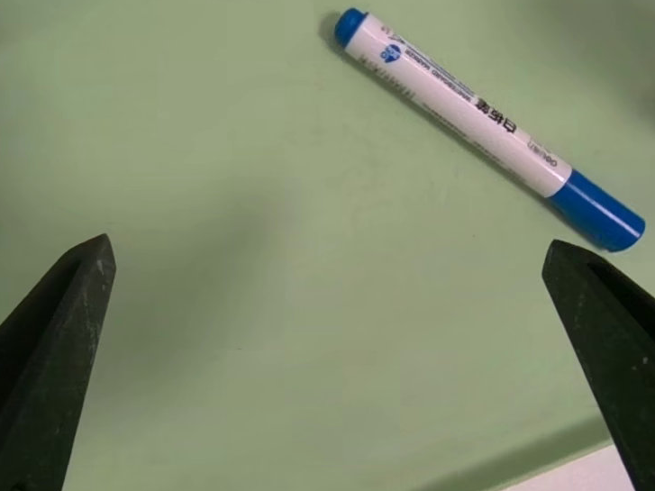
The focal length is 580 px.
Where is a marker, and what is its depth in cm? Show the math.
Pixel: (606, 222)
Edges: (339, 19), (634, 242)
Size in pixels = √((634 - 339)² + (242 - 19)²) = 370 px
Actual size ≈ 14.7 cm
Depth = focal length × actual size / size in pixels = 580 × 14.7 / 370 = 23.0 cm
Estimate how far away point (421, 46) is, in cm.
23.7
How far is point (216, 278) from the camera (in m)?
0.23
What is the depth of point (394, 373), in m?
0.24
